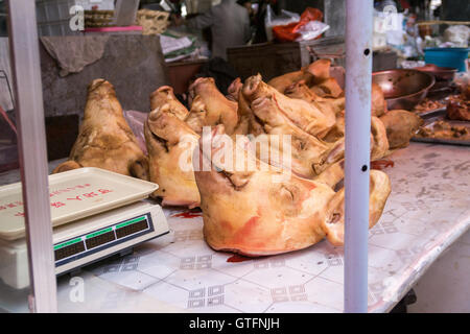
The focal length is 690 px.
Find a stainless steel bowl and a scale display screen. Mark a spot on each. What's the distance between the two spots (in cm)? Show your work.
Stainless steel bowl: pixel (403, 87), depth ≈ 275.6 cm
Scale display screen: pixel (100, 239), depth ≈ 139.1 cm
Offset across the image ≈ 104.6 cm
Depth offset = 275.6 − 139.1 = 136.5 cm
Distance = √(offset across the image² + depth offset²) = √(104.6² + 136.5²) = 172.0 cm
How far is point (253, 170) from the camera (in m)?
1.452
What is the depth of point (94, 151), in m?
1.785
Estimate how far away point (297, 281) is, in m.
1.376
